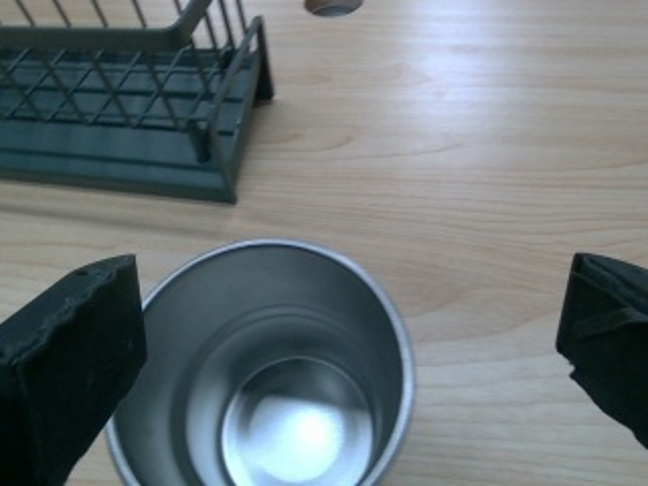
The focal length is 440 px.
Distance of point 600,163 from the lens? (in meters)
approx. 0.246m
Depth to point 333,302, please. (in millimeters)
approx. 149mm
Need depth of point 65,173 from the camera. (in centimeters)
approx. 25.9cm
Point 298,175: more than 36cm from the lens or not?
no
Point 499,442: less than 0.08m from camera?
no
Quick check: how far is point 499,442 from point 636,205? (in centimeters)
approx. 14.5cm
